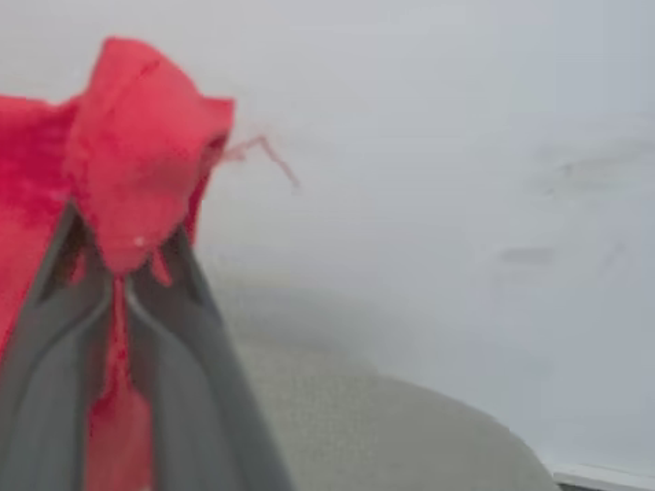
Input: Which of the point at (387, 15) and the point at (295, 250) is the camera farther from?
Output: the point at (295, 250)
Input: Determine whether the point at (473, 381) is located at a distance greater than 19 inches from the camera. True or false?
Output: true
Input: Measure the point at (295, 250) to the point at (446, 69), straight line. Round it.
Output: 7 inches
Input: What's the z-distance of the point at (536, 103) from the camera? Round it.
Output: 18 inches
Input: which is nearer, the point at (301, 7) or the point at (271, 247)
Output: the point at (301, 7)
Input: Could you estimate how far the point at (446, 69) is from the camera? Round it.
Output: 17 inches
